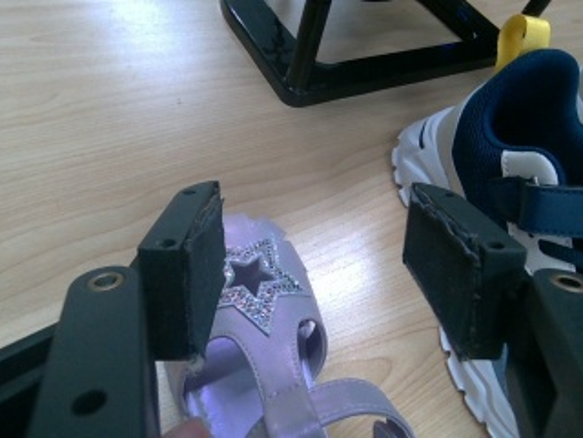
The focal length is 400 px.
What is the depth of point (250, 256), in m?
0.167
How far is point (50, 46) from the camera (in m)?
0.278
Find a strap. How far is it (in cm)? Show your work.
Location: (558, 210)
Opposite edges: (568, 235), (570, 186)
Size in the image = √((570 - 568)² + (235 - 186)²) = 49 px
Physical size ≈ 2.0 cm
Depth = focal length × physical size / size in the image = 400 × 2.0 / 49 = 16.3 cm
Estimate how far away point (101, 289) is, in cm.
7.1
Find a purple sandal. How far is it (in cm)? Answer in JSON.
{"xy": [265, 338], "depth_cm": 14.1}
